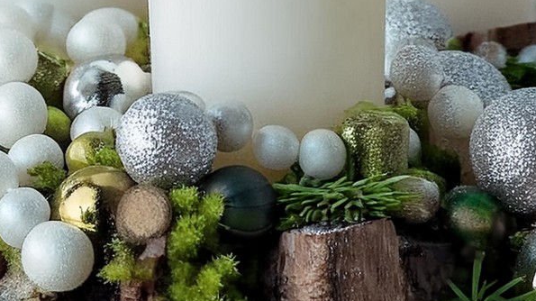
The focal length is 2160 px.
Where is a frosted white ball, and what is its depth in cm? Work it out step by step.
Pixel: (58, 256)
Endpoints: (22, 242), (91, 270)
Apparent size = √((91 − 22)² + (270 − 242)²) = 74 px
True size ≈ 1.7 cm
Depth = focal length × true size / apparent size = 2160 × 1.7 / 74 = 49.6 cm
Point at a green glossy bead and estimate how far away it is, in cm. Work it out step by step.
Pixel: (243, 199)
Endpoints: (220, 168), (266, 232)
Apparent size = √((266 − 220)² + (232 − 168)²) = 79 px
True size ≈ 1.8 cm
Depth = focal length × true size / apparent size = 2160 × 1.8 / 79 = 49.2 cm
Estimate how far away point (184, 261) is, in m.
0.505
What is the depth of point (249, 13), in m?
0.532
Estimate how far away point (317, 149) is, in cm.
52.1
